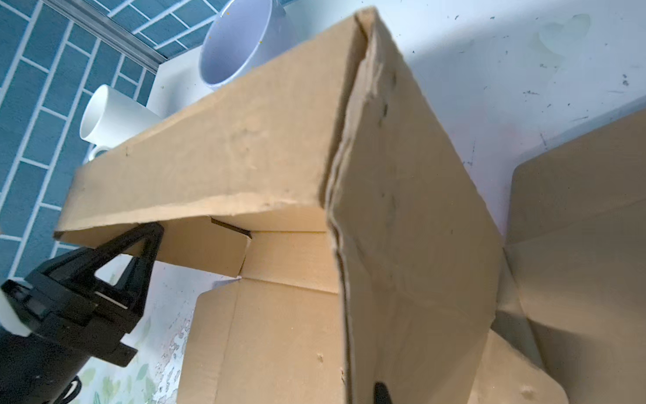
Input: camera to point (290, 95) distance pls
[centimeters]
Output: Somewhere near 8.9 cm.
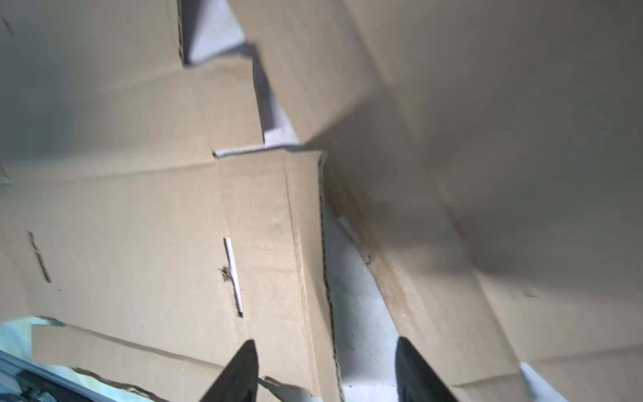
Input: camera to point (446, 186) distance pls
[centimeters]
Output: Somewhere near 11.2 cm.
